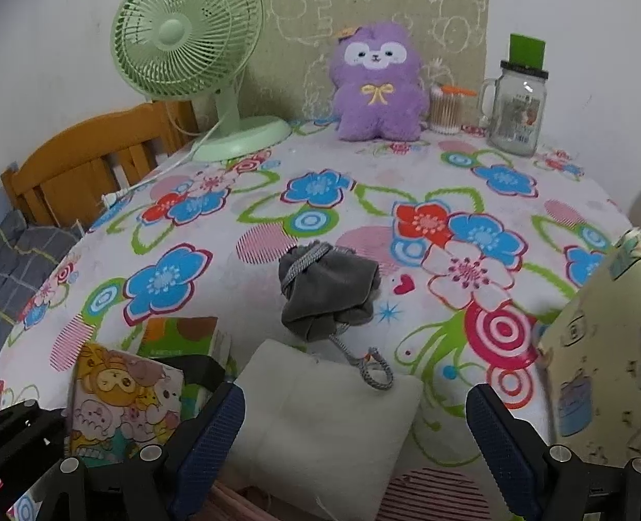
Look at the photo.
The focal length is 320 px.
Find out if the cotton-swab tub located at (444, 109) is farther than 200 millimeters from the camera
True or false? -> true
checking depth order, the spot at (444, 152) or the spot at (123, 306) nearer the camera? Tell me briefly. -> Closer: the spot at (123, 306)
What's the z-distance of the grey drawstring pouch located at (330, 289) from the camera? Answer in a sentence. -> The camera is 171 millimeters from the grey drawstring pouch located at (330, 289).
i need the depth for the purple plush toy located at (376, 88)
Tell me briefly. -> 393 millimeters.
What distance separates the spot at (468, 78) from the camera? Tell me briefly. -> 451 millimeters, roughly.
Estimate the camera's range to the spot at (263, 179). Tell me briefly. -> Roughly 364 millimeters from the viewpoint.
